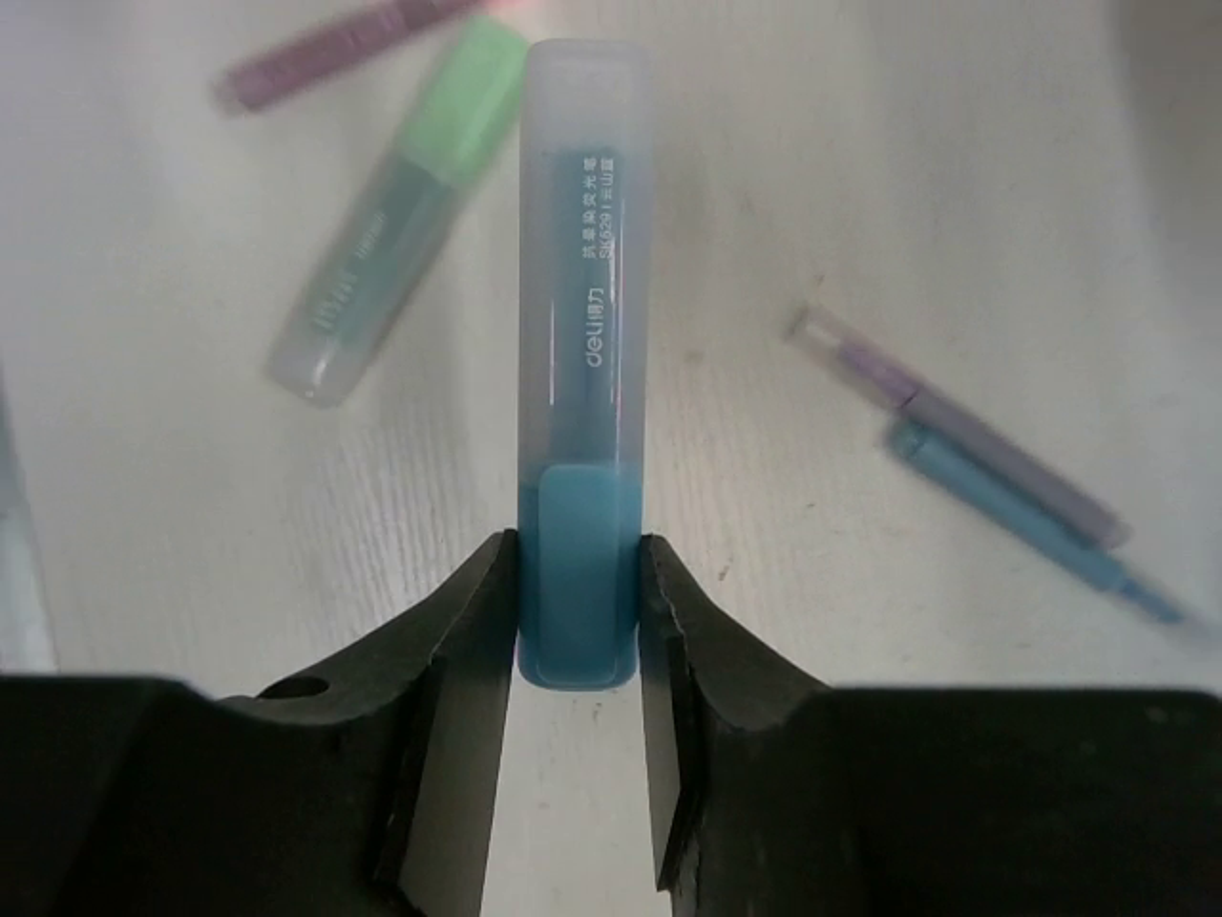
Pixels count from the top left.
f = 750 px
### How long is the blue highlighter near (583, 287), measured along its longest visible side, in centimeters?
11.2 centimeters or so.

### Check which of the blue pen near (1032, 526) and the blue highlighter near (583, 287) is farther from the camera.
My answer is the blue pen.

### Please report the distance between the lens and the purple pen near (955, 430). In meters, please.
Around 0.224 meters.

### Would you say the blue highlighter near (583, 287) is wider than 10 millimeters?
Yes

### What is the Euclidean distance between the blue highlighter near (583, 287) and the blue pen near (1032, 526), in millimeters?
Around 171 millimeters, point to point.

